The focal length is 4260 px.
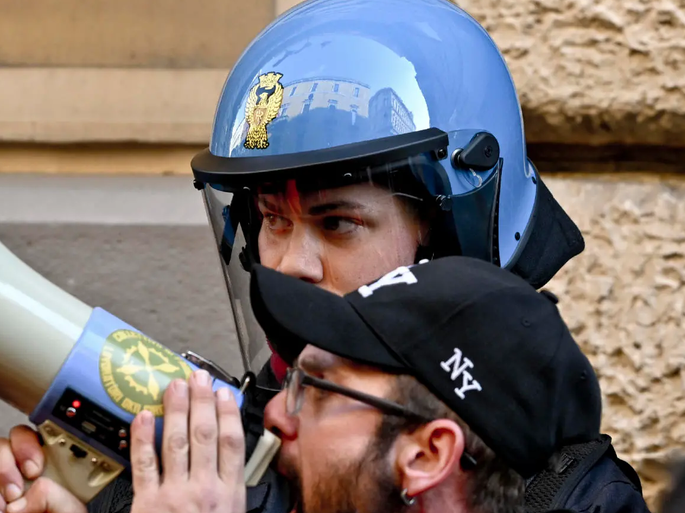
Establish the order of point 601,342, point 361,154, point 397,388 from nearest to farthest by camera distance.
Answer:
point 397,388, point 361,154, point 601,342

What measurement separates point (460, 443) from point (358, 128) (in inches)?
54.0

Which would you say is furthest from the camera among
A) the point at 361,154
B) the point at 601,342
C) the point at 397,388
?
the point at 601,342

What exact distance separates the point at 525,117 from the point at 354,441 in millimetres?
3352

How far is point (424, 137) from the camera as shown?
5833 mm

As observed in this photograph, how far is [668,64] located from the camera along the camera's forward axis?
7744mm

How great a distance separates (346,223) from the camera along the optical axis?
18.9ft

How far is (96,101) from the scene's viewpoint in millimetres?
8316

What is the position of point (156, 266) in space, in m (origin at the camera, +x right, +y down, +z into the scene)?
(-0.36, 0.02, 8.20)

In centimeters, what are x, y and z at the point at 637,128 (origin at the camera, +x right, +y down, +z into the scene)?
(54, -23, 784)

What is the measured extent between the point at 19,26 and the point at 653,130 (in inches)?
52.8

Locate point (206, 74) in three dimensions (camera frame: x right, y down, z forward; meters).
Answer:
(-0.27, -0.35, 8.29)

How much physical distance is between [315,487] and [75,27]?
3.83 meters

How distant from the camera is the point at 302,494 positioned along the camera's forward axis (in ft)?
15.3

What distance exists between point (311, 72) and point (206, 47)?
7.58 feet

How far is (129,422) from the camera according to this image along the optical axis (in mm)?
4848

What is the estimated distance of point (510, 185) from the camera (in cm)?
613

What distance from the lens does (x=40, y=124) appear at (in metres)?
8.34

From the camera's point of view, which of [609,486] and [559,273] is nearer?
[609,486]

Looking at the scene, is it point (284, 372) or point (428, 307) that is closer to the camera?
point (428, 307)

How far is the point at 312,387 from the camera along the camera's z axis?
15.2 feet

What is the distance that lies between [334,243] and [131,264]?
8.22ft
